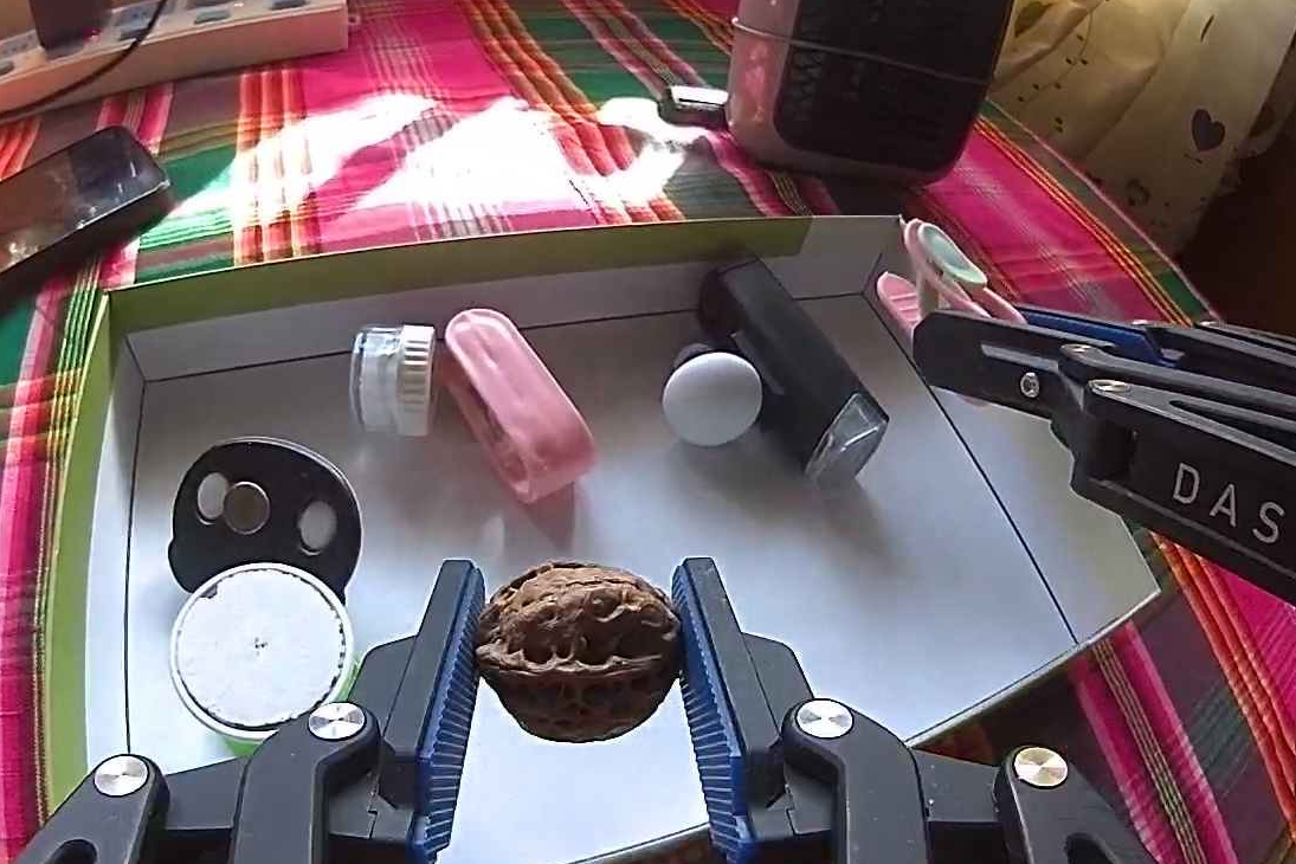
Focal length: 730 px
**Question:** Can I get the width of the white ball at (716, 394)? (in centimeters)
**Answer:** The physical width of the white ball at (716, 394) comes out to 2.6 centimeters.

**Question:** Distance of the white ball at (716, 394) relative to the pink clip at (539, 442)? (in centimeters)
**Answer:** The distance of the pink clip at (539, 442) from the white ball at (716, 394) is about 4.9 centimeters.

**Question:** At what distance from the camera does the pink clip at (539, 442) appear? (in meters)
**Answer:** The pink clip at (539, 442) appears at a camera distance of 0.163 meters.

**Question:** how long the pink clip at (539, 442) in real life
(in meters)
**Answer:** The longest visible dimension of the pink clip at (539, 442) is 0.049 meters.

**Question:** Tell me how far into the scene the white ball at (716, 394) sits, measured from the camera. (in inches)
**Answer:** The camera sees the white ball at (716, 394) at a depth of 7.2 inches.

